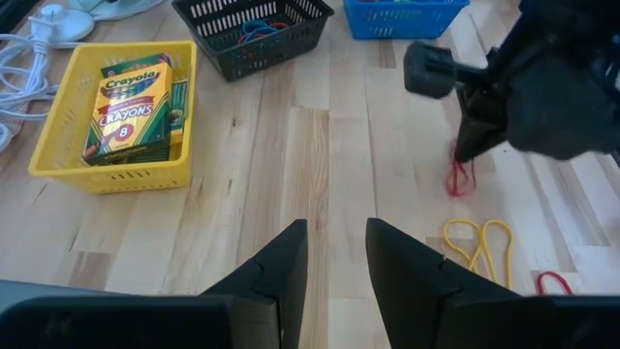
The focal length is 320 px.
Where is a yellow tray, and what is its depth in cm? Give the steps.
Pixel: (56, 163)
Edge pixels: (48, 116), (192, 116)
Size in pixels = 192 - 48 = 144 px
Physical size ≈ 11.7 cm
Depth = focal length · physical size / size in pixels = 320 · 11.7 / 144 = 26.0 cm
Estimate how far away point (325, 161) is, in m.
0.320
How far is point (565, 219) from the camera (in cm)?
30.2
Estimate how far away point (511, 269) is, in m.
0.272
